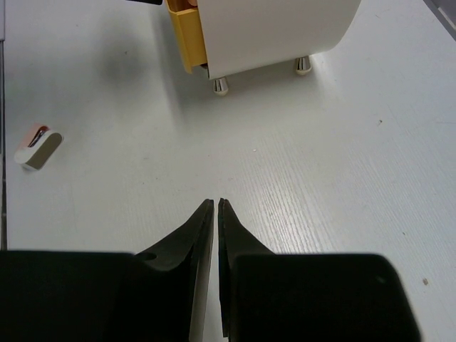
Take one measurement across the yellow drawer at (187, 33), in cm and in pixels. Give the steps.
Physical size: about 2.6 cm
Edges: (176, 37), (201, 30)
Apparent size = sqrt((201 - 176)^2 + (37 - 30)^2) = 26 px
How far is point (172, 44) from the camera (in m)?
0.461
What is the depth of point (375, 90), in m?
0.403
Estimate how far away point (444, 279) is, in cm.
31.2
